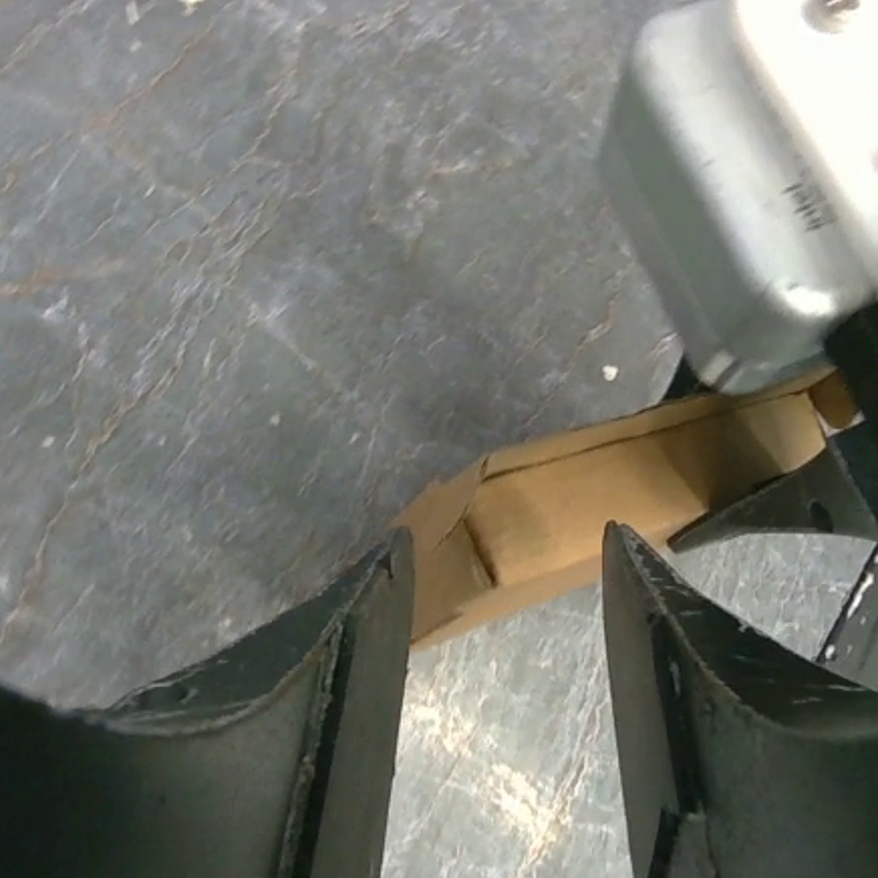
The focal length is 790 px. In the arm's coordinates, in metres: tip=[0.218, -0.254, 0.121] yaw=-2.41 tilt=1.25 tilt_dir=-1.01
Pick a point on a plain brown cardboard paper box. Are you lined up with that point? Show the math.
Plain brown cardboard paper box: pixel (508, 534)
Going straight down, the gripper lands at: (505, 550)
Offset right in the image ≈ 0.012 m
Offset up in the image ≈ 0.009 m
Image right, in the arm's axes = (cos(yaw), sin(yaw)) = (cos(-2.41), sin(-2.41)) = (-0.744, -0.668)
Image up, in the arm's axes = (-sin(yaw), cos(yaw)) = (0.668, -0.744)
Move = offset right · image right + offset up · image up = 0.012 · (-0.744, -0.668) + 0.009 · (0.668, -0.744) = (-0.003, -0.015) m
New position = tip + move = (0.218, -0.254) + (-0.003, -0.015) = (0.215, -0.269) m
Distance to move = √((-0.003)² + (-0.015)²) = 0.015 m
Lined up (within 0.02 m)? 0.015 < 0.02, so yes
